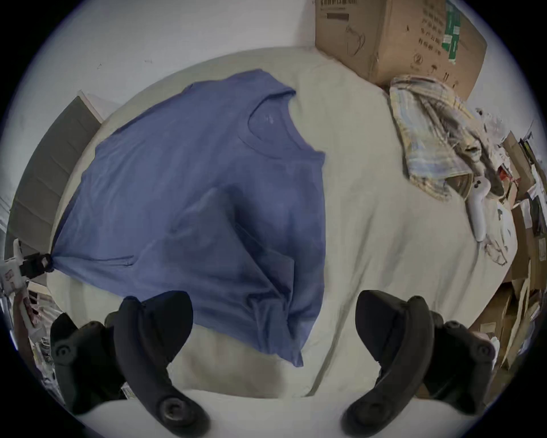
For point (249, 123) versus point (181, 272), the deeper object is point (249, 123).
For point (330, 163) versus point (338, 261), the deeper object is point (330, 163).
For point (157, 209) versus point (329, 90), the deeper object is point (329, 90).
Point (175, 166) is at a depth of 20.9 cm.
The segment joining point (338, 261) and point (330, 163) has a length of 11.8 cm.
